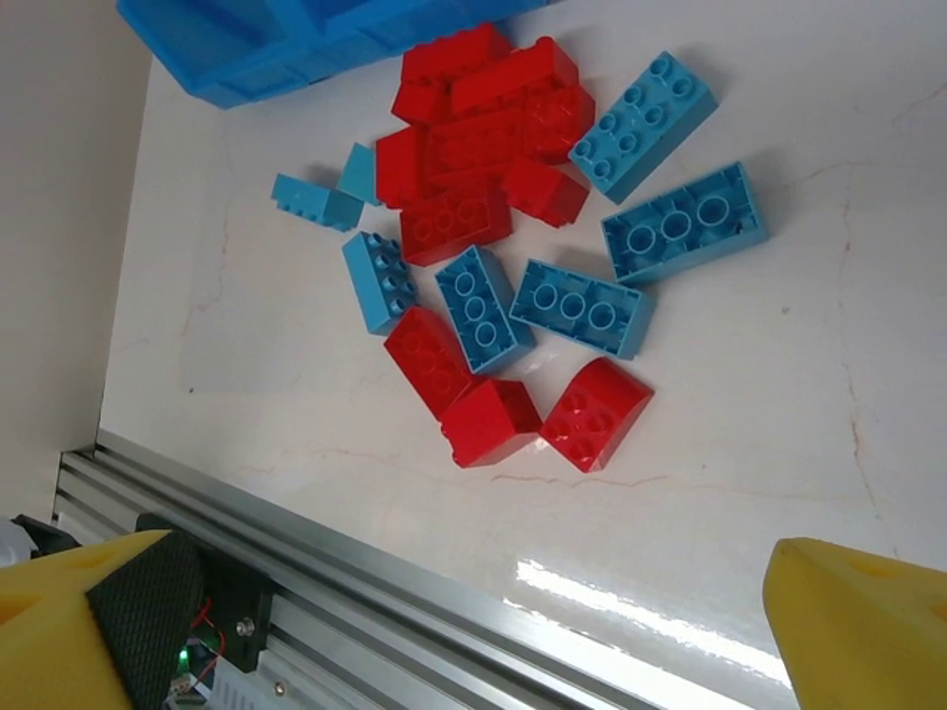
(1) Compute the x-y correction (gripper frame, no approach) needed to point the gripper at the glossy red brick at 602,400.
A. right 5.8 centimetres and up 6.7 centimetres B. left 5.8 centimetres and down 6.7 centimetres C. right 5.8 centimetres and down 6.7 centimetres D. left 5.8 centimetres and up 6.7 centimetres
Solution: C
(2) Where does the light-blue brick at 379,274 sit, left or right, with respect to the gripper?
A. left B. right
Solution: A
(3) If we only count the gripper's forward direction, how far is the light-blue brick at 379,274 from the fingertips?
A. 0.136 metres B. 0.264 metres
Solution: B
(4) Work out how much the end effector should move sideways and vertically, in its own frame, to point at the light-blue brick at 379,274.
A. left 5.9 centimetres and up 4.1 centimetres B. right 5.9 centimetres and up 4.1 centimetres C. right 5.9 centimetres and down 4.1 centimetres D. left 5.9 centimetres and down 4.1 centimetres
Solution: D
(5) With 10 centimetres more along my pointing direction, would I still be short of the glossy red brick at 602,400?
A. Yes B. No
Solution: A
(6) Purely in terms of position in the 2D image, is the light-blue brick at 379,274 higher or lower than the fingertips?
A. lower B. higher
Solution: B
